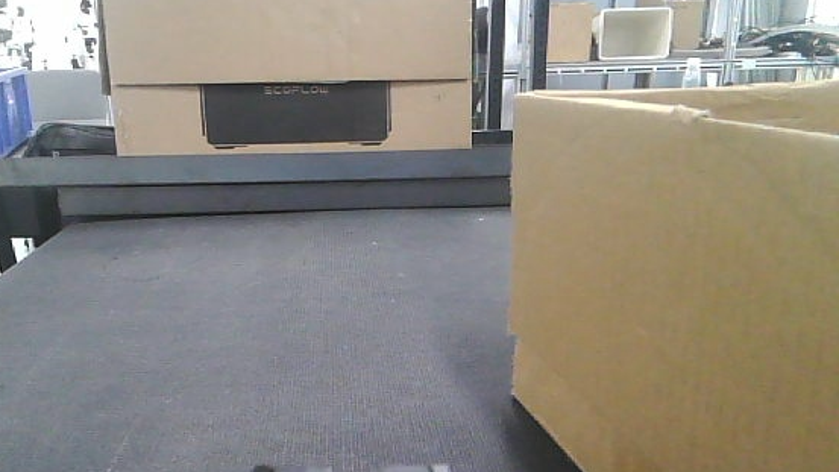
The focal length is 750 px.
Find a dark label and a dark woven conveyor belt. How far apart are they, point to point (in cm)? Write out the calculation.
Dark label: at (296, 117), depth: about 104.4 cm
Dark woven conveyor belt: at (248, 349), depth: about 59.5 cm
Offset across the image: about 29.3 cm
Depth offset = 104.4 - 59.5 = 44.9 cm
Distance = sqrt(offset across the image^2 + depth offset^2) = sqrt(29.3^2 + 44.9^2) = 53.6 cm
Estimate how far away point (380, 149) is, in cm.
106.6
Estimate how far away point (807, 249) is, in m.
0.226
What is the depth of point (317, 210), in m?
1.061
